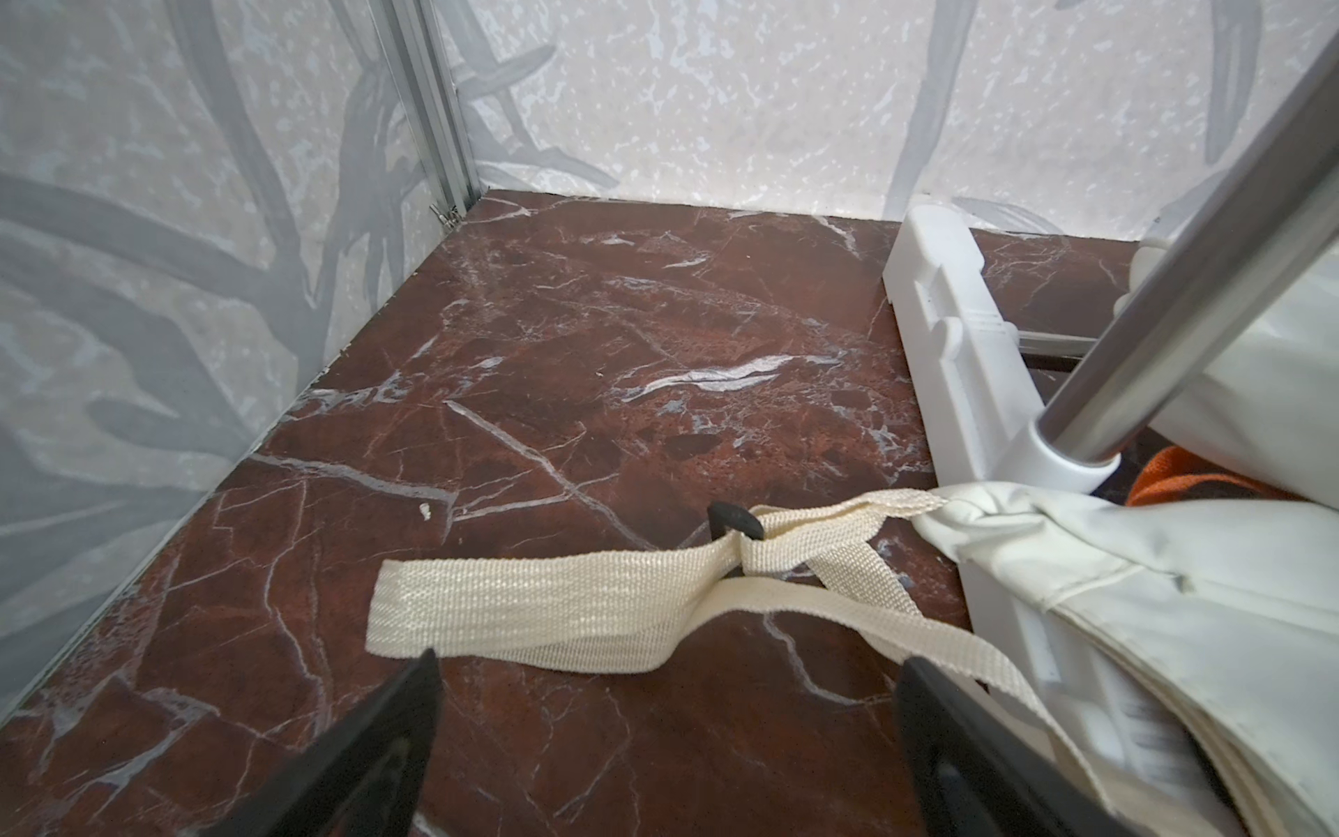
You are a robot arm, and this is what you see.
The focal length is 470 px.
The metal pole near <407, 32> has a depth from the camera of 0.341 m.
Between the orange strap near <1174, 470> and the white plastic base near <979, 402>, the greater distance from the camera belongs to the white plastic base.
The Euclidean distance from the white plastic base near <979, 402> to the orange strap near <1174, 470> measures 0.058 m.
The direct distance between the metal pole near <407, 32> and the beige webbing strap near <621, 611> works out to 0.409 m.
